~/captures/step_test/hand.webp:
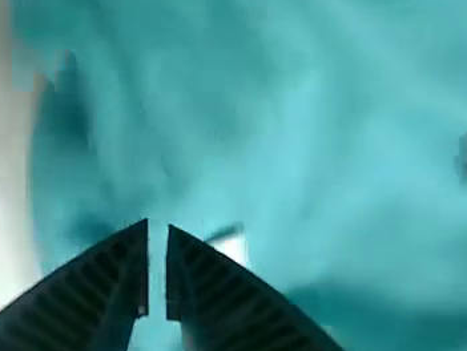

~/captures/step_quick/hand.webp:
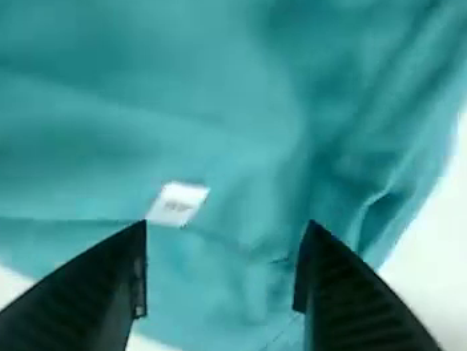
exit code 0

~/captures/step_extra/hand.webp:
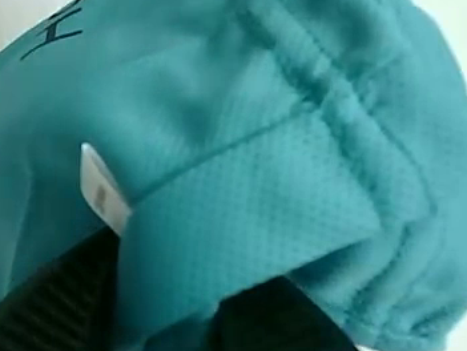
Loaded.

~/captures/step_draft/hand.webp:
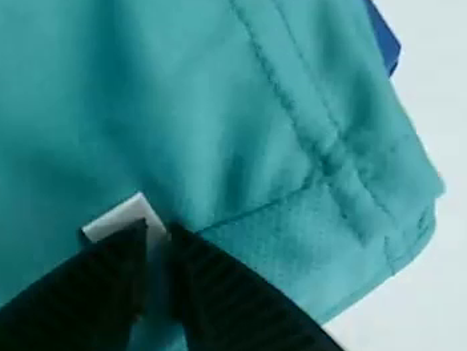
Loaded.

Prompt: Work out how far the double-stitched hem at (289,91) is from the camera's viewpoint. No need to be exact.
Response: roughly 15 centimetres

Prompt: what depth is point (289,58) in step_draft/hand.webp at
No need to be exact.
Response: roughly 15 centimetres

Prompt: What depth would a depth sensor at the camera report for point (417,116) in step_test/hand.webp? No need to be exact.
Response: roughly 17 centimetres

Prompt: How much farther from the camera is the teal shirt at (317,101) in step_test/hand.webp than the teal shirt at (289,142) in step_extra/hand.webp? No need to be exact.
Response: 5 centimetres

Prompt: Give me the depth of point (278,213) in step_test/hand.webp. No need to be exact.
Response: roughly 17 centimetres

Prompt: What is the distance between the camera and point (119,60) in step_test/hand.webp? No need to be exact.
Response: roughly 14 centimetres

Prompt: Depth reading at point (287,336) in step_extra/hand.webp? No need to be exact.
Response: roughly 10 centimetres

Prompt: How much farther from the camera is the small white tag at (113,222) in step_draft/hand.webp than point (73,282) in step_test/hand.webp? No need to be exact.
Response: 3 centimetres

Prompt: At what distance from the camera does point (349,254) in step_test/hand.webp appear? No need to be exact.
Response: roughly 18 centimetres

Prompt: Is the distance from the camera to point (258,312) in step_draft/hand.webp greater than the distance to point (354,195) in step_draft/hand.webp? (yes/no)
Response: no

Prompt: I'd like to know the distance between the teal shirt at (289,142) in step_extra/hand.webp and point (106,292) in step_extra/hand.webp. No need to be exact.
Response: roughly 4 centimetres

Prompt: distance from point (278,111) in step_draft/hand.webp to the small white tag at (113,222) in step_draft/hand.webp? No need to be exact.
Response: roughly 5 centimetres

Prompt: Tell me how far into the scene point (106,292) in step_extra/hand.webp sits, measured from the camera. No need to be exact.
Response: roughly 11 centimetres

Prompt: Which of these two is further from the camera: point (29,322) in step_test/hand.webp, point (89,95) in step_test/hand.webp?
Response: point (89,95) in step_test/hand.webp

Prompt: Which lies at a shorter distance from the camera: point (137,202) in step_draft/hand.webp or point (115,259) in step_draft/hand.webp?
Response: point (115,259) in step_draft/hand.webp

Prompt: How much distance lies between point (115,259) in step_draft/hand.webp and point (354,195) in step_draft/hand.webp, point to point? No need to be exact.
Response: roughly 7 centimetres

